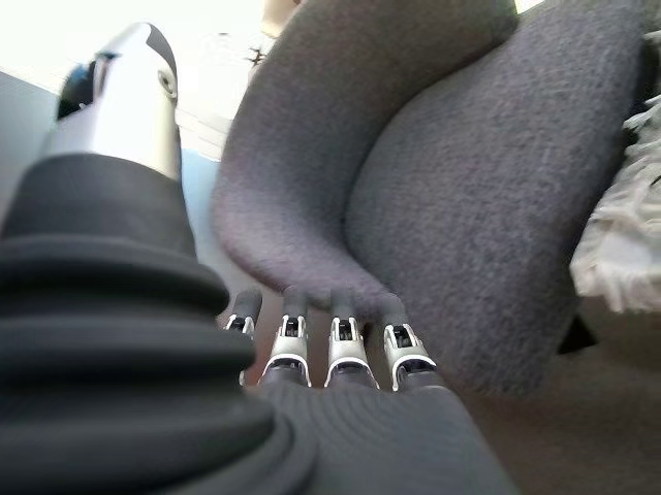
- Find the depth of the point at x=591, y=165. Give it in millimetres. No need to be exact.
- approximately 383 mm
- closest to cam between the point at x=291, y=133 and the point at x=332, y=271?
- the point at x=332, y=271
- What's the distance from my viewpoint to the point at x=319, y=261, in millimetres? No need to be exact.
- approximately 547 mm
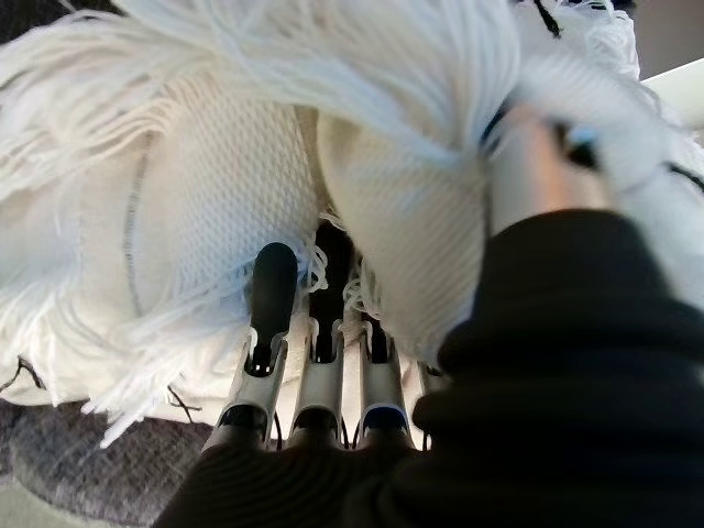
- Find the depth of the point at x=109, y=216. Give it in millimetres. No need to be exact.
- approximately 131 mm
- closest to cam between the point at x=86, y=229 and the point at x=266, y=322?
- the point at x=266, y=322
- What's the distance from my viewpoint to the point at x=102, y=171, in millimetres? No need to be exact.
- approximately 131 mm
